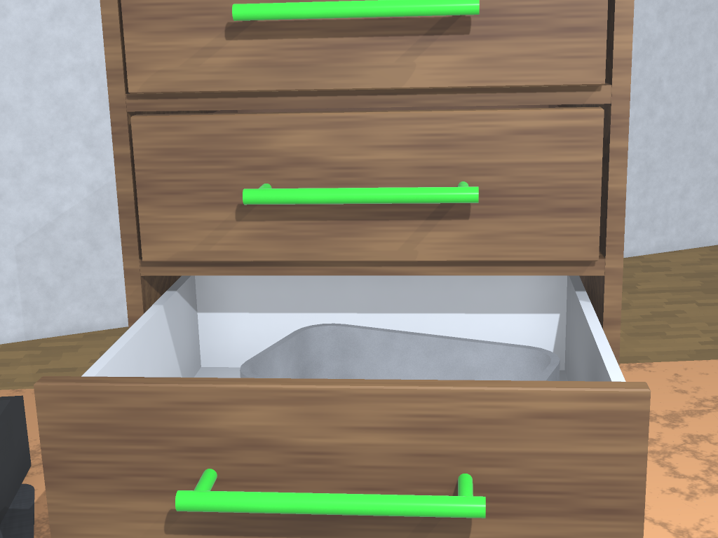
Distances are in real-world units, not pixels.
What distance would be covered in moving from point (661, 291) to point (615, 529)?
403.3 cm

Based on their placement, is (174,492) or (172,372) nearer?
(174,492)

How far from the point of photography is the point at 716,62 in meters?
4.918

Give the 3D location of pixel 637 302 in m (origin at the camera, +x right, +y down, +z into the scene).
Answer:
(1.166, 0.142, 4.242)

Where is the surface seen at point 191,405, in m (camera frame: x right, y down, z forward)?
(-0.091, 0.074, 0.550)

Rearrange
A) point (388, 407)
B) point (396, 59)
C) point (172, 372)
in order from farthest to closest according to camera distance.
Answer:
1. point (172, 372)
2. point (396, 59)
3. point (388, 407)

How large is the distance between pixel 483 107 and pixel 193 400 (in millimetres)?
551

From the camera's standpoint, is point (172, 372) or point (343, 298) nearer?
point (172, 372)

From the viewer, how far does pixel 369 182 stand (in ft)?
2.353

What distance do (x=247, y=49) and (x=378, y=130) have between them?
0.106 meters

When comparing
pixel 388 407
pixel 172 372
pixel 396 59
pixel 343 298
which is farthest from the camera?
pixel 343 298

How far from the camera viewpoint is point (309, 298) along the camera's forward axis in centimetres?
85.4

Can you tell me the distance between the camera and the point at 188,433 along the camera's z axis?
55.4cm

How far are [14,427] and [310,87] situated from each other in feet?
1.563

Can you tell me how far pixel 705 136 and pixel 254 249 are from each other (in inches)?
183.38

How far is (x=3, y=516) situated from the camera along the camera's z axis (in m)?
0.912

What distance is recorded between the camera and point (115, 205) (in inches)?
156.61

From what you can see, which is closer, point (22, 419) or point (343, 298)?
point (343, 298)

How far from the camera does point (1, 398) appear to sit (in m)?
0.988

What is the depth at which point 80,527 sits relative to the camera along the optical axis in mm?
576

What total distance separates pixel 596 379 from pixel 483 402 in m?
0.151

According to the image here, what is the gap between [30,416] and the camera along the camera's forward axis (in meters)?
1.140

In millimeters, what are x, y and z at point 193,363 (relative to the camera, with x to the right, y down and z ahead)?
(-139, 79, 853)
